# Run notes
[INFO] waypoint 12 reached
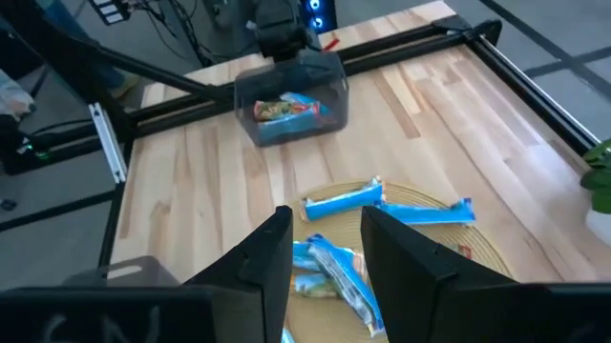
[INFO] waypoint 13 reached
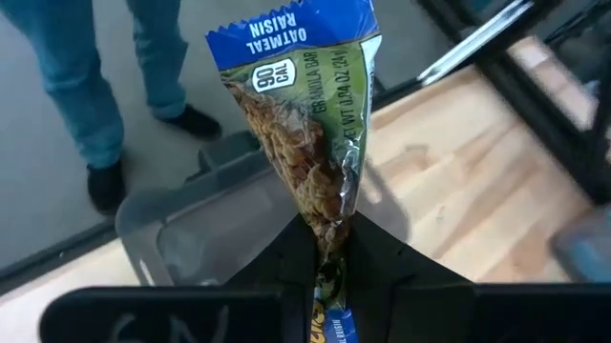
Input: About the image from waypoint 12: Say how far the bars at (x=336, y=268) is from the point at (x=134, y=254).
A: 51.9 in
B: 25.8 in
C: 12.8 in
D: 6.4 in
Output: C
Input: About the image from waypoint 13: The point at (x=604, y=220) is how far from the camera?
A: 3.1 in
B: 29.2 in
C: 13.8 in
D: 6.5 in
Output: C
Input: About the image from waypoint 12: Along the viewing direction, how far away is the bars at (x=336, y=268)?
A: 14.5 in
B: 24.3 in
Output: A
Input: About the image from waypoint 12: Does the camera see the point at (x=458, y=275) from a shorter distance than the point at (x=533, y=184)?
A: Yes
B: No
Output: A
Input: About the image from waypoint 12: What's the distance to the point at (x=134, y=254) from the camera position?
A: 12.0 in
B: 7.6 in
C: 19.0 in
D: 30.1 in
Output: C
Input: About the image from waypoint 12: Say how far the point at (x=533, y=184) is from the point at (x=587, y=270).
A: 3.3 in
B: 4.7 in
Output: B
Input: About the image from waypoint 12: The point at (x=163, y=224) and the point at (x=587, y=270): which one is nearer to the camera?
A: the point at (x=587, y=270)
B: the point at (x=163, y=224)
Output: A
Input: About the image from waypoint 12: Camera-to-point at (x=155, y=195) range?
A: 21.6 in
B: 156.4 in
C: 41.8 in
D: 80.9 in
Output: A
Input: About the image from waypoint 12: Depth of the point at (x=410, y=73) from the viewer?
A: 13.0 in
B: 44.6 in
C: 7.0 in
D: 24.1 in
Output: D
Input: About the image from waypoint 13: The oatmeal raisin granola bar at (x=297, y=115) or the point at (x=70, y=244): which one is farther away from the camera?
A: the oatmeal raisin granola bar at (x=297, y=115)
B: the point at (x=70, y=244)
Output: B
